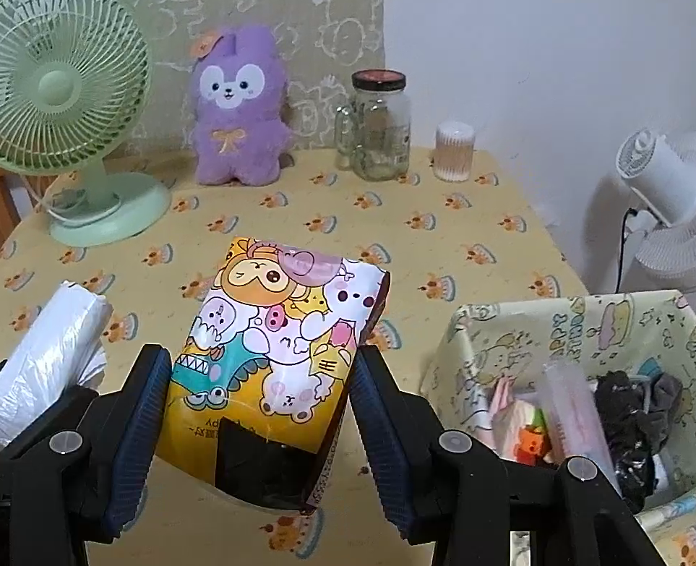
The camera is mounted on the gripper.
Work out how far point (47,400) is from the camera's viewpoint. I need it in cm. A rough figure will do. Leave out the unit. 11
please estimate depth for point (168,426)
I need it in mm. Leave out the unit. 103
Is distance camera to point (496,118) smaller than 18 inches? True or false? false
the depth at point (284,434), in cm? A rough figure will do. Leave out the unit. 11
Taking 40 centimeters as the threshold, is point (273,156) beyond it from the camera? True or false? true
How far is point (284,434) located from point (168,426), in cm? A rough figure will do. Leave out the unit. 3
